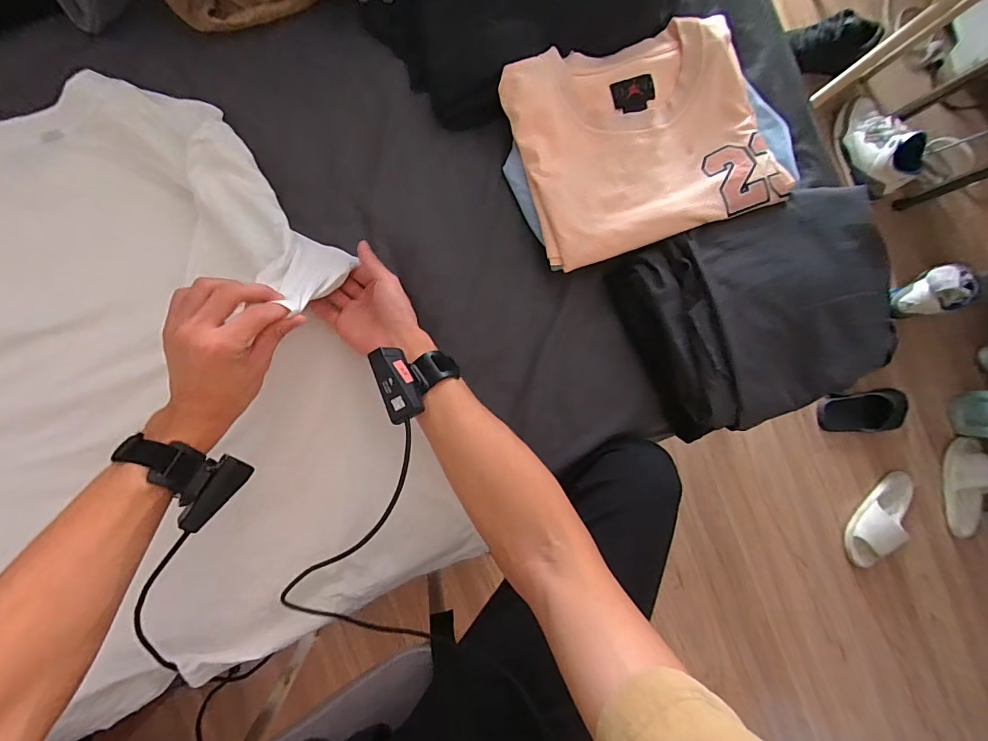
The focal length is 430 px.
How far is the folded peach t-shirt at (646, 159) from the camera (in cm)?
55.7
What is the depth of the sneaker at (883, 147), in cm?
112.6
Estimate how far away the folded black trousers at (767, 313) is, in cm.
56.5
